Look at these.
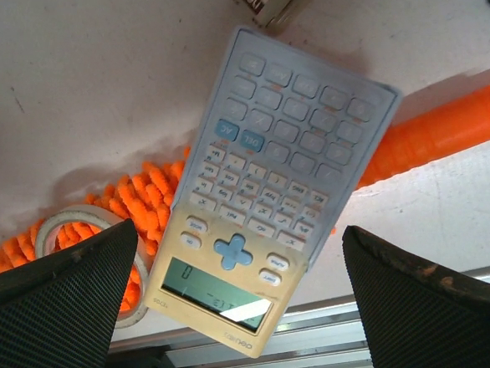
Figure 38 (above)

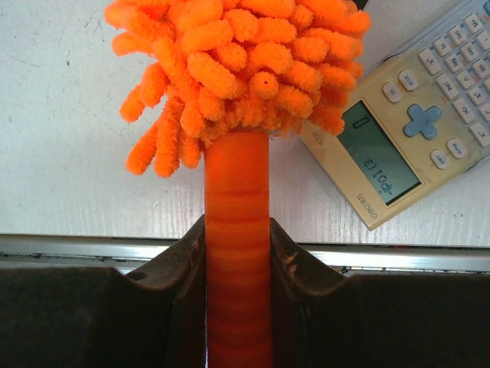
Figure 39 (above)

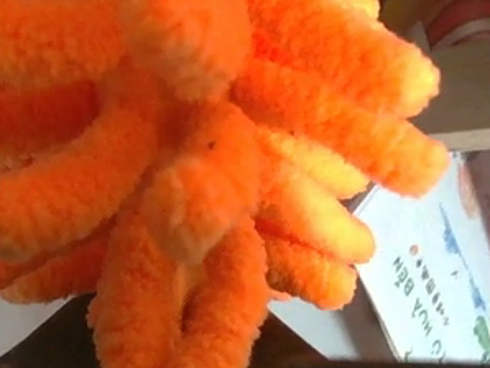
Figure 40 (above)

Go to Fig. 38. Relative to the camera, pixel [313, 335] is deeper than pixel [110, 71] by 5.5 centimeters.
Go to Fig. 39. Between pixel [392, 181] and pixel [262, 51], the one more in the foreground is pixel [262, 51].
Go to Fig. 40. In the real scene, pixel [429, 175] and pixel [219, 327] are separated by 3.7 centimeters, point to point.
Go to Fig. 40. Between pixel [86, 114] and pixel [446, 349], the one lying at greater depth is pixel [446, 349].
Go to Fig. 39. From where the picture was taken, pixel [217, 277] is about 11.0 centimeters away.
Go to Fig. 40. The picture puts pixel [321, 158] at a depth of 10.3 centimeters.
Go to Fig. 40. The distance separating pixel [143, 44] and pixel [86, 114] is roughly 2.2 centimeters.
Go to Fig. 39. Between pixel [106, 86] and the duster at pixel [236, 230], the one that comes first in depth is the duster at pixel [236, 230].
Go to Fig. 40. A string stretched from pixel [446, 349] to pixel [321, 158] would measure 34.7 centimeters.
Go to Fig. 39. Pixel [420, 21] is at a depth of 17.2 centimeters.
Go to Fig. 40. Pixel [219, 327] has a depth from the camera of 8.1 centimeters.
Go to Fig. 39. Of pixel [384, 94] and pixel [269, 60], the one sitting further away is pixel [384, 94].
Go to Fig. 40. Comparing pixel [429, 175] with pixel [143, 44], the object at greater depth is pixel [429, 175].
